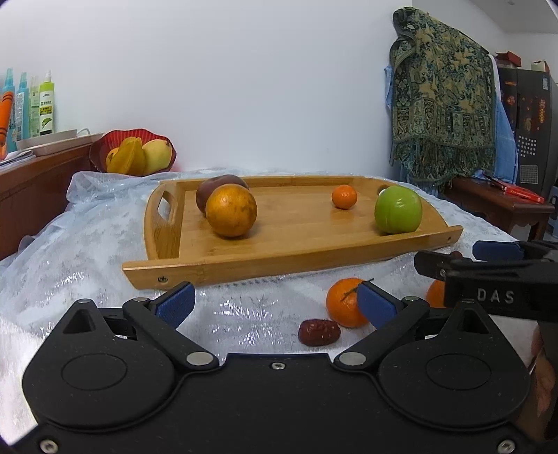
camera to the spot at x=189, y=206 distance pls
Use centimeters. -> The camera is 34.8 centimeters from the spot at x=189, y=206.
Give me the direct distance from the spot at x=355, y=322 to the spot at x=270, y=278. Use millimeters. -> Around 80 millimeters.
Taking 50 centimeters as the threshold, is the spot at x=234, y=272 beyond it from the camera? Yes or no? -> No.
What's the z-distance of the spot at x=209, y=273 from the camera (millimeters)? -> About 198 millimeters.
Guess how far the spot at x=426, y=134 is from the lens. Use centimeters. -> 69.7 centimeters.
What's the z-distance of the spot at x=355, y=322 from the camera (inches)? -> It's 6.8 inches away.
